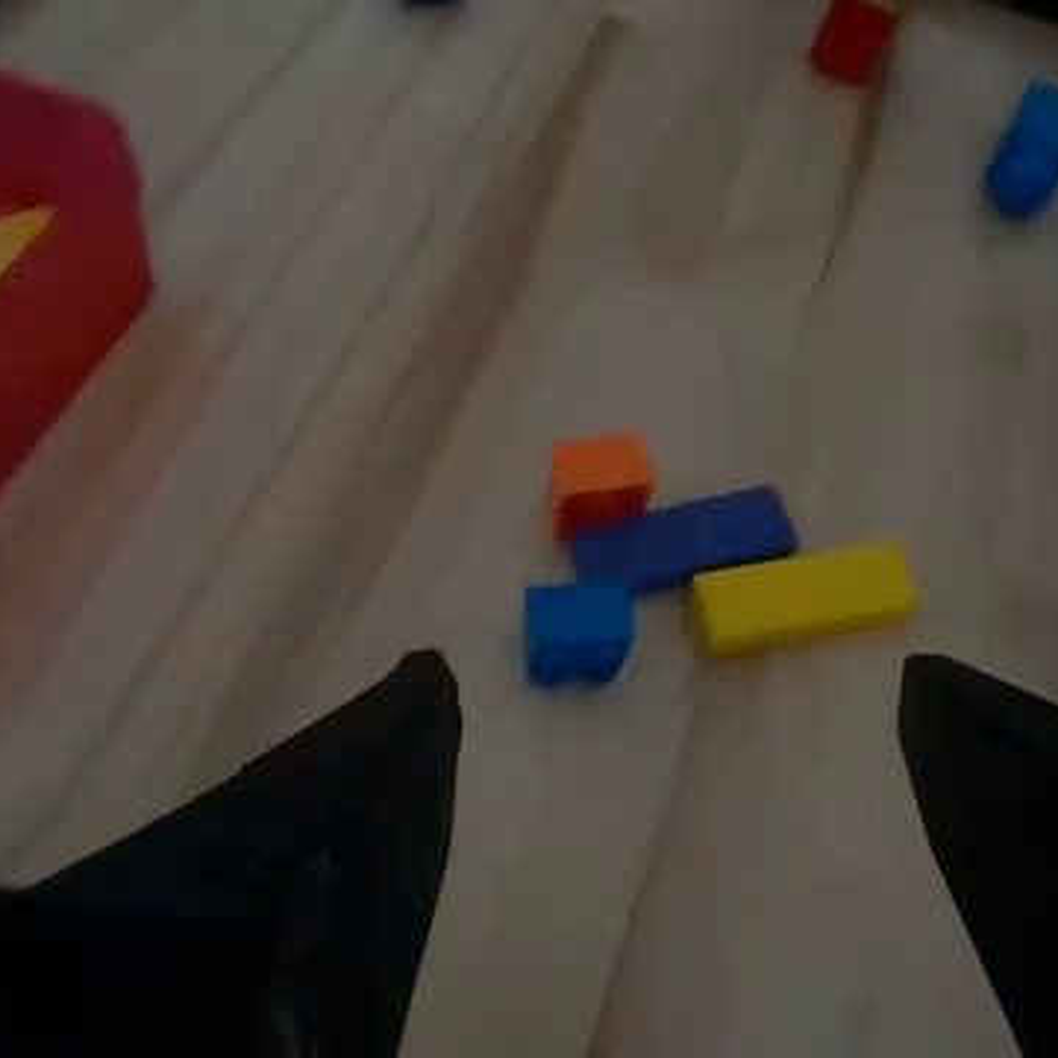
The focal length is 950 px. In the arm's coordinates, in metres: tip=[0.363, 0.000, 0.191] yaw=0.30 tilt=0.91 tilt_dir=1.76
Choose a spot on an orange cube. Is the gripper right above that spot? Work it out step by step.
Orange cube: pixel (601, 477)
Where the gripper would land: (543, 953)
Gap right in the image ≈ 0.009 m
Gap up in the image ≈ 0.138 m
Image right, in the arm's axes = (cos(yaw), sin(yaw)) = (cos(0.30), sin(0.30)) = (0.955, 0.296)
Image up, in the arm's axes = (-sin(yaw), cos(yaw)) = (-0.296, 0.955)
Move = gap right × image right + gap up × image up = 0.009 × (0.955, 0.296) + 0.138 × (-0.296, 0.955) = (-0.032, 0.134) m
Target = tip + move = (0.363, 0.000) + (-0.032, 0.134) = (0.331, 0.134) m
Length of the move = √((-0.032)² + 0.134²) = 0.138 m
Lined up (within 0.02 m)? 0.138 ≥ 0.02, so no
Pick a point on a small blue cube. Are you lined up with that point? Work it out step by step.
Small blue cube: pixel (577, 624)
Where the gripper would land: (543, 953)
Gap right in the image ≈ 0.004 m
Gap up in the image ≈ 0.087 m
Image right, in the arm's axes = (cos(yaw), sin(yaw)) = (cos(0.30), sin(0.30)) = (0.955, 0.296)
Image up, in the arm's axes = (-sin(yaw), cos(yaw)) = (-0.296, 0.955)
Move = gap right × image right + gap up × image up = 0.004 × (0.955, 0.296) + 0.087 × (-0.296, 0.955) = (-0.022, 0.084) m
Target = tip + move = (0.363, 0.000) + (-0.022, 0.084) = (0.341, 0.084) m
Length of the move = √((-0.022)² + 0.084²) = 0.087 m
Lined up (within 0.02 m)? 0.087 ≥ 0.02, so no
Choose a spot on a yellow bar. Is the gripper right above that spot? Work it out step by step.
Yellow bar: pixel (803, 598)
Where the gripper would land: (543, 953)
Gap right in the image ≈ 0.081 m
Gap up in the image ≈ 0.109 m
Image right, in the arm's axes = (cos(yaw), sin(yaw)) = (cos(0.30), sin(0.30)) = (0.955, 0.296)
Image up, in the arm's axes = (-sin(yaw), cos(yaw)) = (-0.296, 0.955)
Move = gap right × image right + gap up × image up = 0.081 × (0.955, 0.296) + 0.109 × (-0.296, 0.955) = (0.045, 0.128) m
Target = tip + move = (0.363, 0.000) + (0.045, 0.128) = (0.408, 0.128) m
Length of the move = √(0.045² + 0.128²) = 0.136 m
Lined up (within 0.02 m)? 0.136 ≥ 0.02, so no
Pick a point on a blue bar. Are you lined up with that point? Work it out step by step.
Blue bar: pixel (680, 536)
Where the gripper would land: (543, 953)
Gap right in the image ≈ 0.039 m
Gap up in the image ≈ 0.129 m
Image right, in the arm's axes = (cos(yaw), sin(yaw)) = (cos(0.30), sin(0.30)) = (0.955, 0.296)
Image up, in the arm's axes = (-sin(yaw), cos(yaw)) = (-0.296, 0.955)
Move = gap right × image right + gap up × image up = 0.039 × (0.955, 0.296) + 0.129 × (-0.296, 0.955) = (-0.001, 0.135) m
Target = tip + move = (0.363, 0.000) + (-0.001, 0.135) = (0.362, 0.135) m
Length of the move = √((-0.001)² + 0.135²) = 0.135 m
Lined up (within 0.02 m)? 0.135 ≥ 0.02, so no
